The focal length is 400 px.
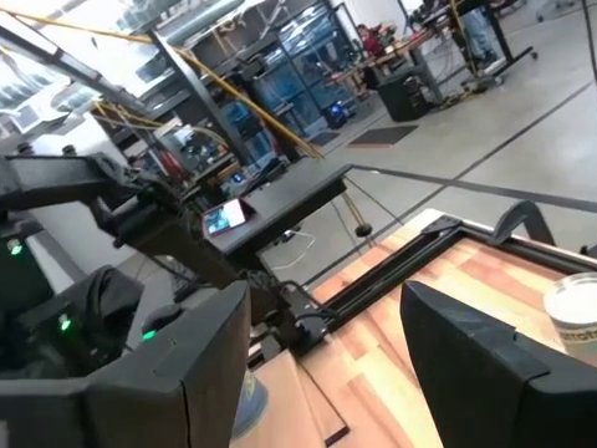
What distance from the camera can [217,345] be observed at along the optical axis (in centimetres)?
7.3

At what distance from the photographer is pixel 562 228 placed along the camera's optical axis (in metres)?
1.96

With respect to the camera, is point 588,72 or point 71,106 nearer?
point 588,72

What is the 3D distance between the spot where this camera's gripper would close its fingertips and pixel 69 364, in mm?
236

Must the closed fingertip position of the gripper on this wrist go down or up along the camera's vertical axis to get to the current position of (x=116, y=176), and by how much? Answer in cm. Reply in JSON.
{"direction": "up", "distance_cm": 7.1}

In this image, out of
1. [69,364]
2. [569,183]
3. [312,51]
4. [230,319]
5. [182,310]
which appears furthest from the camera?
[312,51]

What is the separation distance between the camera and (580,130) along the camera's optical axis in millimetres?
2674

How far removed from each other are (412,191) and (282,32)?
9.416 feet

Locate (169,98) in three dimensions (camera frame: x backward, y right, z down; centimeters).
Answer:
(-474.1, -153.2, -148.5)

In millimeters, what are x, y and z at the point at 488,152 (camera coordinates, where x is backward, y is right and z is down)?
(-3145, 1480, -558)

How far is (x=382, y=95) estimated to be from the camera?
5.24m

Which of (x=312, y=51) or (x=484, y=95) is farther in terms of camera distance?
(x=312, y=51)

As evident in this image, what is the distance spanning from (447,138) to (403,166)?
50.9cm

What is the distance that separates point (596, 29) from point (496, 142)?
87.46 inches

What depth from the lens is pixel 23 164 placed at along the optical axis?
0.30 m

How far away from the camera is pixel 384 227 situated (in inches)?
121.23

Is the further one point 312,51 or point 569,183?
point 312,51

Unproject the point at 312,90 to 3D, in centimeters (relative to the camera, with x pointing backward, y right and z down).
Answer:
(-519.8, 18.2, -172.8)

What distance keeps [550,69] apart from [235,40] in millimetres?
3487

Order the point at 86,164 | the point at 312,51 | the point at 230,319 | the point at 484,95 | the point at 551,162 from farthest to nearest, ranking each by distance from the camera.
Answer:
the point at 312,51 → the point at 484,95 → the point at 551,162 → the point at 86,164 → the point at 230,319

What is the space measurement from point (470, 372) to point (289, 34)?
545.3 cm

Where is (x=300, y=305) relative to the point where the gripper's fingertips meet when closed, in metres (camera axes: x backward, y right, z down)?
(-0.675, -0.006, 0.140)

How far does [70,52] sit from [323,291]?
3789mm

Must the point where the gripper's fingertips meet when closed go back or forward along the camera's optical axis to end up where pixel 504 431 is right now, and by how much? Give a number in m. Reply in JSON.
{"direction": "back", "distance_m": 0.046}

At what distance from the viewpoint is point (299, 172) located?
132.9 cm

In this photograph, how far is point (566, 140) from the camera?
2.67 metres

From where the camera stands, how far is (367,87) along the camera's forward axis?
206.21 inches
